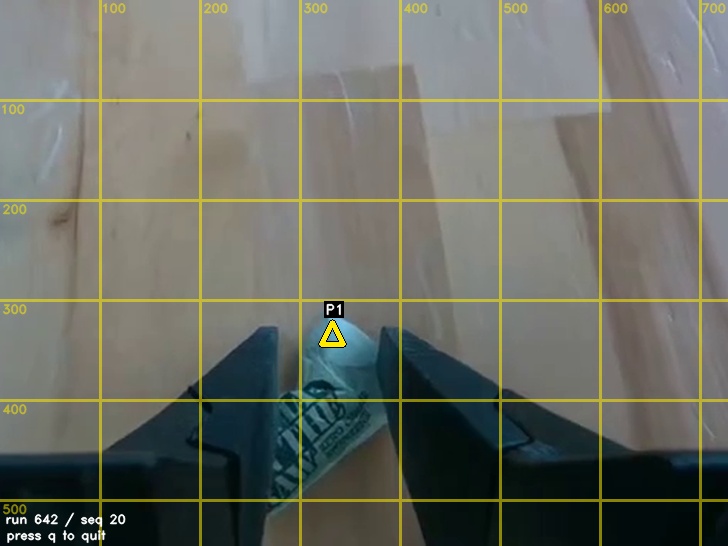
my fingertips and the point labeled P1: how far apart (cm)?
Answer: 1.3
